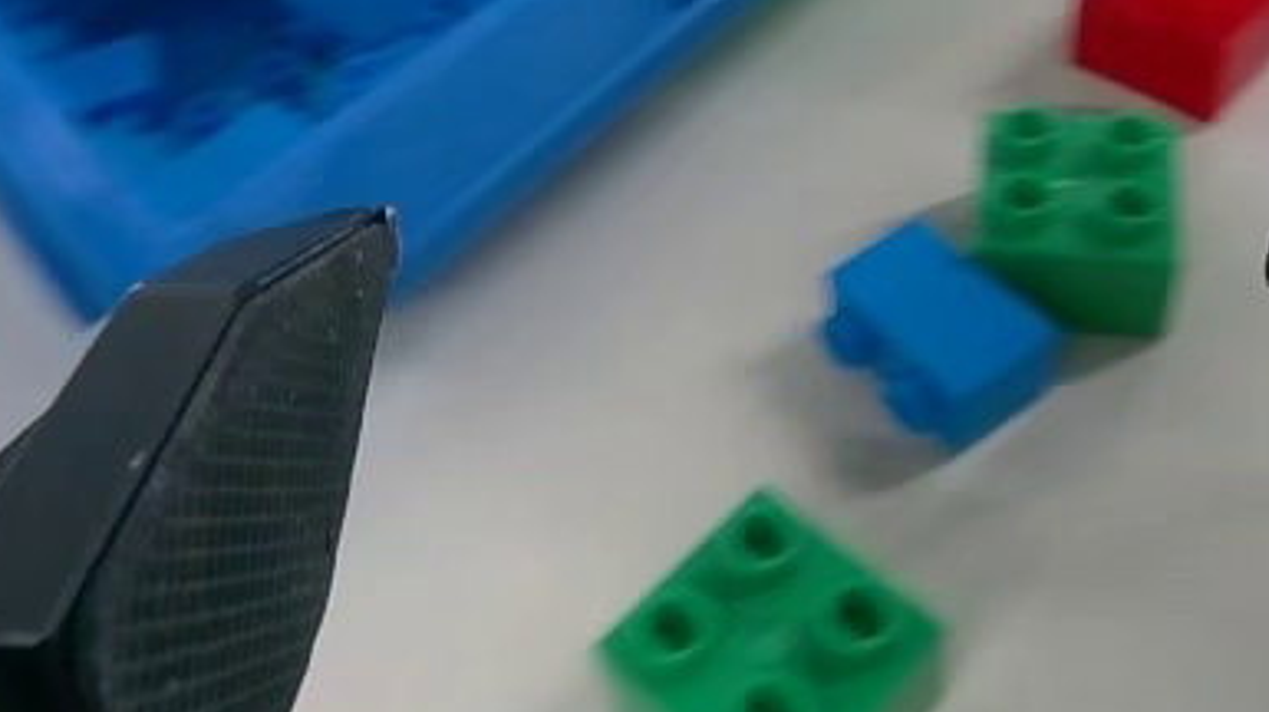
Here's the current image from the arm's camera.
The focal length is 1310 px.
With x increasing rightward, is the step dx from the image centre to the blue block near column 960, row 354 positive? Yes.
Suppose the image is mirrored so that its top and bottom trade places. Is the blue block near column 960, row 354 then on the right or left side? Right.
